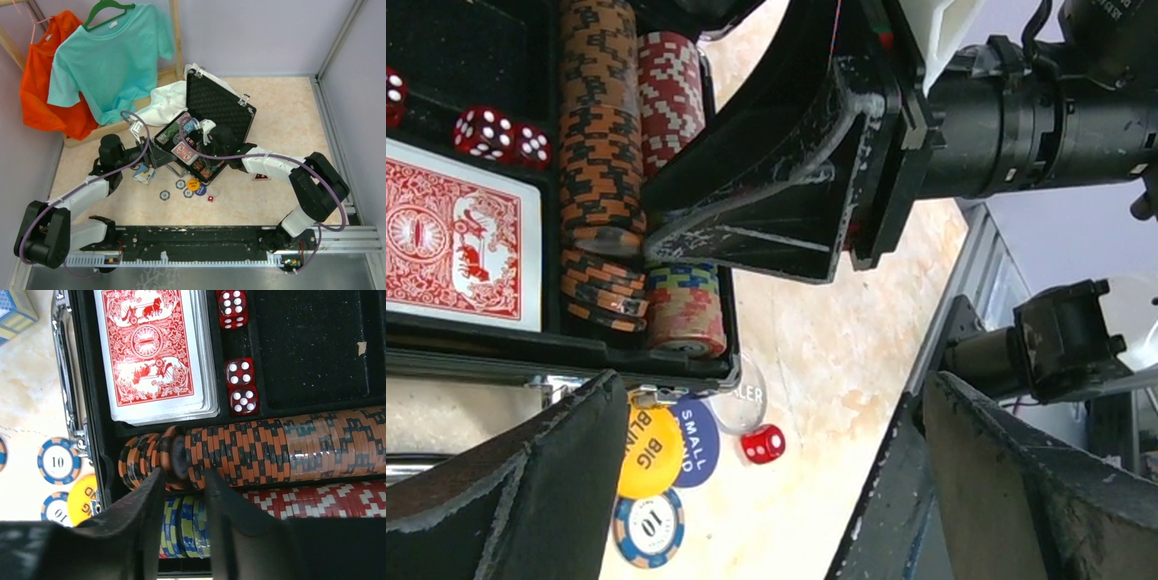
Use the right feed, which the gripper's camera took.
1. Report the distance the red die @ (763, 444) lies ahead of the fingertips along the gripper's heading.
86 mm
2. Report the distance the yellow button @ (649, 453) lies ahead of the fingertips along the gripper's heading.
57 mm
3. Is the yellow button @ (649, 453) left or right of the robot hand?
Left
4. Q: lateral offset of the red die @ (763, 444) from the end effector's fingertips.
6 mm to the left
